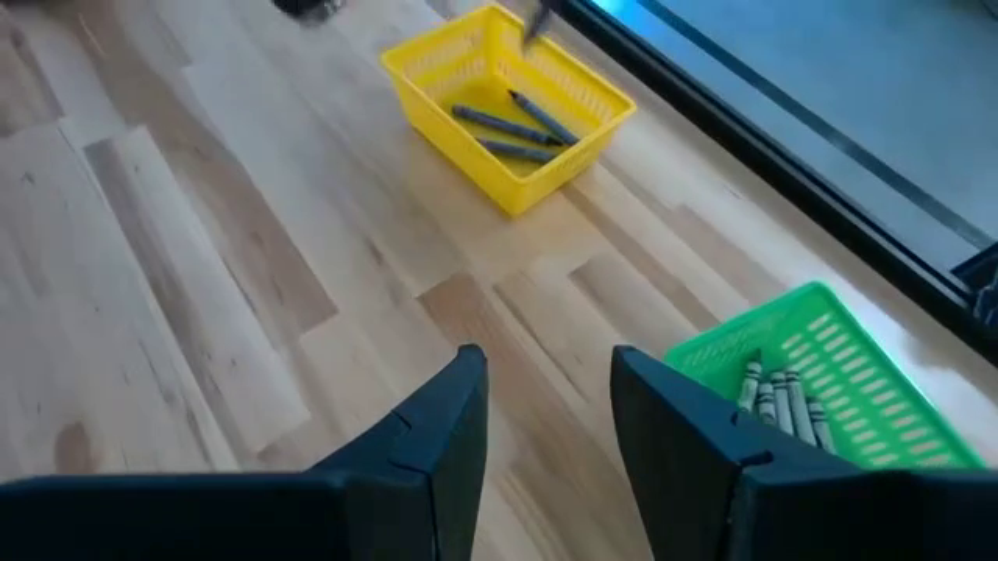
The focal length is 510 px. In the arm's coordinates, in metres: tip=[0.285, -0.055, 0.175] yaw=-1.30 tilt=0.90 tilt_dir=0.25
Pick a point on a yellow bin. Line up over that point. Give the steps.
Yellow bin: pixel (462, 63)
Spot straight below the gripper: (519, 496)
Error right in the image ≈ -0.045 m
Error up in the image ≈ 0.317 m
Image right, in the arm's axes = (cos(yaw), sin(yaw)) = (cos(-1.30), sin(-1.30)) = (0.267, -0.964)
Image up, in the arm's axes = (-sin(yaw), cos(yaw)) = (0.964, 0.267)
Move = error right × image right + error up × image up = -0.045 × (0.267, -0.964) + 0.317 × (0.964, 0.267) = (0.294, 0.128) m
Target = tip + move = (0.285, -0.055) + (0.294, 0.128) = (0.579, 0.073) m
Distance to move = √(0.294² + 0.128²) = 0.321 m
Lined up before moving (within 0.02 m)? 0.321 ≥ 0.02, so no
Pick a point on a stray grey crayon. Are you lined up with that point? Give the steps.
Stray grey crayon: pixel (816, 410)
Spot straight below the gripper: (519, 496)
Error right in the image ≈ 0.174 m
Error up in the image ≈ 0.046 m
Image right, in the arm's axes = (cos(yaw), sin(yaw)) = (cos(-1.30), sin(-1.30)) = (0.267, -0.964)
Image up, in the arm's axes = (-sin(yaw), cos(yaw)) = (0.964, 0.267)
Move = error right × image right + error up × image up = 0.174 × (0.267, -0.964) + 0.046 × (0.964, 0.267) = (0.091, -0.155) m
Target = tip + move = (0.285, -0.055) + (0.091, -0.155) = (0.376, -0.210) m
Distance to move = √(0.091² + (-0.155)²) = 0.180 m
Lined up (within 0.02 m)? 0.180 ≥ 0.02, so no
